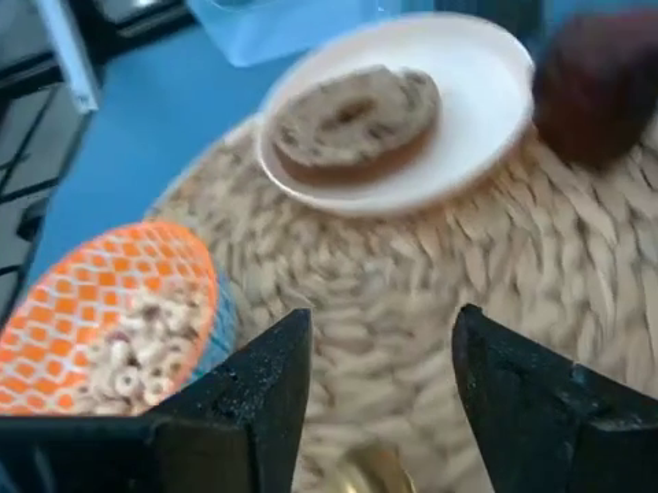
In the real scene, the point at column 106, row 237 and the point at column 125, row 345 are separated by 2.6 inches, point to point.
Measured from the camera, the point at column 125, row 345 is 8.3 inches away.
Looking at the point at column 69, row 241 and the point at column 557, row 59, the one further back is the point at column 69, row 241.
